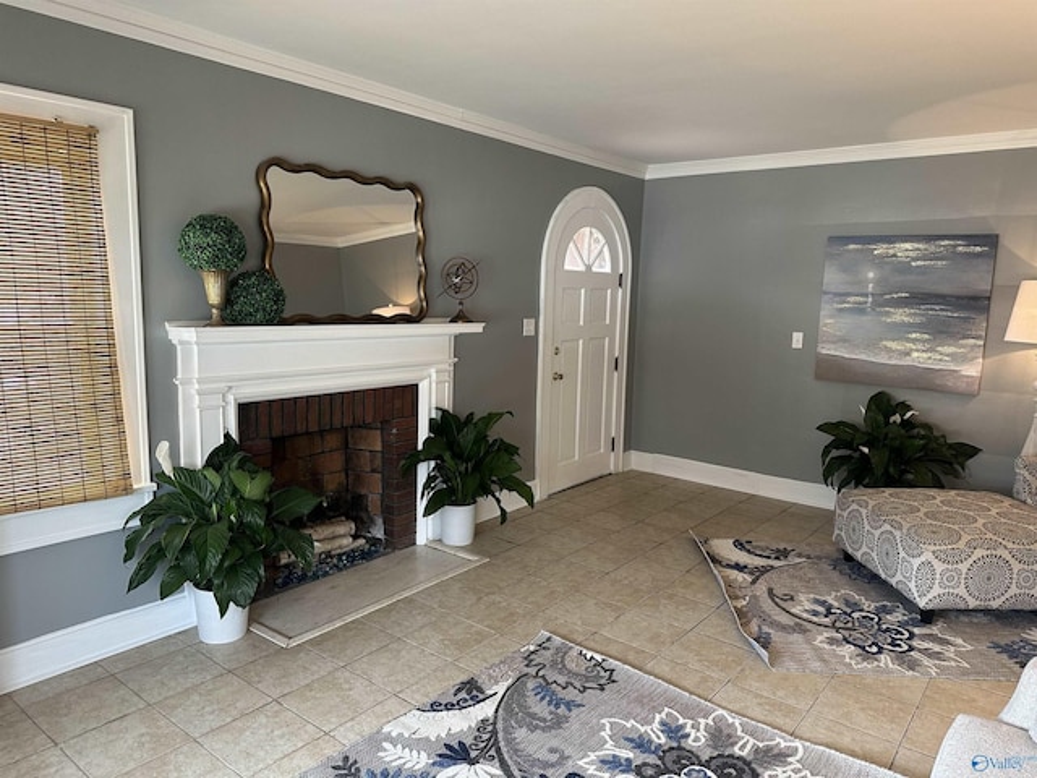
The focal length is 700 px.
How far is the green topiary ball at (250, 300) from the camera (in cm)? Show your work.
Edges: (225, 298), (286, 297)
Actual span ≈ 25.2 cm
Span in pixels = √((286 - 225)² + (298 - 297)²) = 61 px
Distance = focal length × actual span / span in pixels = 700 × 25.2 / 61 = 289.2 cm
